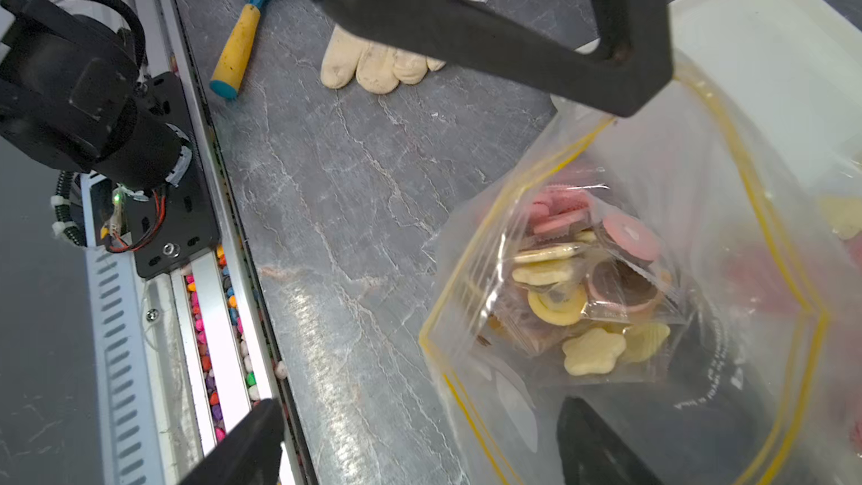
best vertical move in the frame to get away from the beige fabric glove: down
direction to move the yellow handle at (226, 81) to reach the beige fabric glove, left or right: right
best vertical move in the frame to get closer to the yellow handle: up
